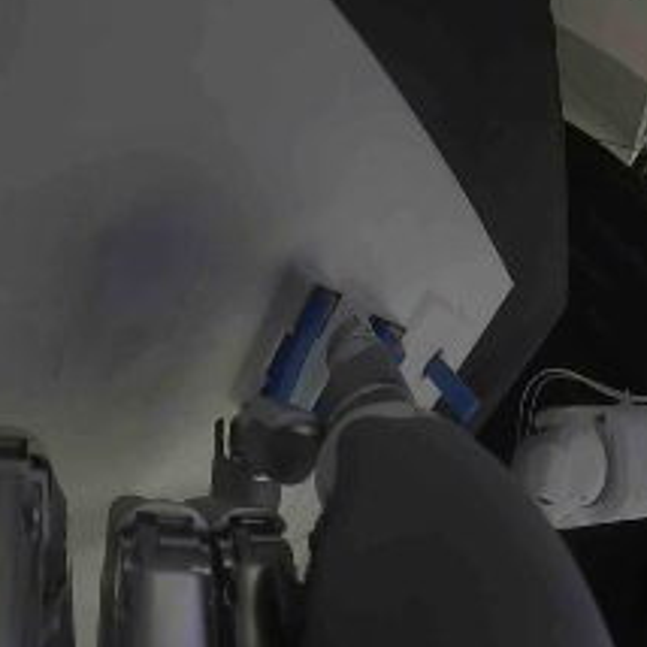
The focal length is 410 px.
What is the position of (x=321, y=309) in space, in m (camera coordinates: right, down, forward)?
(0.000, -0.004, 0.168)

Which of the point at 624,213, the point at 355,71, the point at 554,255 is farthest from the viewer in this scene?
the point at 624,213

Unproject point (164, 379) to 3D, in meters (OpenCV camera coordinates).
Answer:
(-0.058, 0.015, 0.141)

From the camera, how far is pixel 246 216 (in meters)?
0.134

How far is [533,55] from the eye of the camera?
206mm

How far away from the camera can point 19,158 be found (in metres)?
0.077

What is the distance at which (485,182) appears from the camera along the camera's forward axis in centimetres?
23.9

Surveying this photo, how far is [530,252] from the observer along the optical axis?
1.220 ft

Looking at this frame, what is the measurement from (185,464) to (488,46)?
0.210m

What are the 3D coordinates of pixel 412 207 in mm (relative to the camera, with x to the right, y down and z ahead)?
(43, -46, 198)

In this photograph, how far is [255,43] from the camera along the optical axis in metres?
0.107

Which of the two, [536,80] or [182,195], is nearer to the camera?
[182,195]

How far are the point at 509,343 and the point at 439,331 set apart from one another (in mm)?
264

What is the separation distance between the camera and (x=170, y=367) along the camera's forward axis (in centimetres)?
14.1

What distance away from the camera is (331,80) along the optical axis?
13.1cm

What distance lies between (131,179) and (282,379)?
0.088 m

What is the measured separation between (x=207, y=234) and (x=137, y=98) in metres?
0.043

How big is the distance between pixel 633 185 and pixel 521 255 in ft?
3.952

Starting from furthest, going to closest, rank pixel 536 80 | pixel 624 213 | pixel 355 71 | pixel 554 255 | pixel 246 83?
pixel 624 213 > pixel 554 255 > pixel 536 80 > pixel 355 71 > pixel 246 83

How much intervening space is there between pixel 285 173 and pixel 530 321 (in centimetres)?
49.5

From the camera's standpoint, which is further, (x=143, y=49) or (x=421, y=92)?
(x=421, y=92)

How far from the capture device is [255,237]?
0.141 meters

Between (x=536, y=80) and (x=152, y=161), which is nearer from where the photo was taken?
(x=152, y=161)
